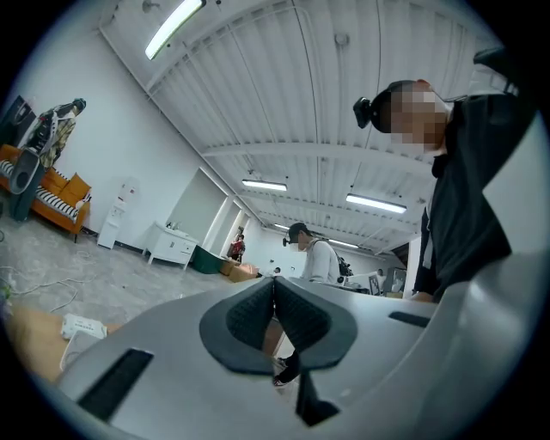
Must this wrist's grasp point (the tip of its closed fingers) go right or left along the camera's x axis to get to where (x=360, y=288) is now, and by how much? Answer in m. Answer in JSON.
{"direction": "right", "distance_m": 0.164}

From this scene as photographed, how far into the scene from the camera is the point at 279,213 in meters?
4.852

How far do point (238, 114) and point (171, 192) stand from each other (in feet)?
7.146

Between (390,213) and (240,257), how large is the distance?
16.120 ft

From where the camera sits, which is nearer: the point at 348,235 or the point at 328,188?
the point at 328,188

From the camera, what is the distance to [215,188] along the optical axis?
147.44 inches

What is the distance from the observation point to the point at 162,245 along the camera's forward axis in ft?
6.804

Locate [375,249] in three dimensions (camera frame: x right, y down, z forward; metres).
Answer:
(3.862, 1.301, 4.071)

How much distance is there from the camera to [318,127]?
1529mm

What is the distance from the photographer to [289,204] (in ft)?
11.949

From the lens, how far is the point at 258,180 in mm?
2893

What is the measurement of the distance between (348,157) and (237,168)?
2.574 metres

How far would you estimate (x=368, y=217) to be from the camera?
2.868m

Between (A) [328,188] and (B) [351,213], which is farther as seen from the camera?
(B) [351,213]

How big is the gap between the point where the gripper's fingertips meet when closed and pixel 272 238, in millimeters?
4991

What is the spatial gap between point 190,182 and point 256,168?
173.0 centimetres

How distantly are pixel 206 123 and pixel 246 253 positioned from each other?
4.417m

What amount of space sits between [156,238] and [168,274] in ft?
2.415

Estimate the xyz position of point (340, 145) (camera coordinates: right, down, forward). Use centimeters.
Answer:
(97.6, -101.5, 163.3)

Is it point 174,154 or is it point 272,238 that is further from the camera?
point 272,238

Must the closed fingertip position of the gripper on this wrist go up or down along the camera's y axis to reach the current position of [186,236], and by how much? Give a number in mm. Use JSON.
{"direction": "down", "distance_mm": 429}

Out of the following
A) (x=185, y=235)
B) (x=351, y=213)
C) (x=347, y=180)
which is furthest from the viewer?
(x=351, y=213)

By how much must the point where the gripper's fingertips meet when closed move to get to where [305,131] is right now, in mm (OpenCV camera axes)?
(455, -1277, 1551)

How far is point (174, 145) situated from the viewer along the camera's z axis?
2.215m

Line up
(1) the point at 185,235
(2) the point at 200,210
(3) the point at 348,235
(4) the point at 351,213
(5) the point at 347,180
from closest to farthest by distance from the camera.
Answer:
1. (5) the point at 347,180
2. (1) the point at 185,235
3. (4) the point at 351,213
4. (2) the point at 200,210
5. (3) the point at 348,235

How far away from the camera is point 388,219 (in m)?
2.660

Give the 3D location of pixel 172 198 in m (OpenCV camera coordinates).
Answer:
(-2.310, -0.373, 2.512)
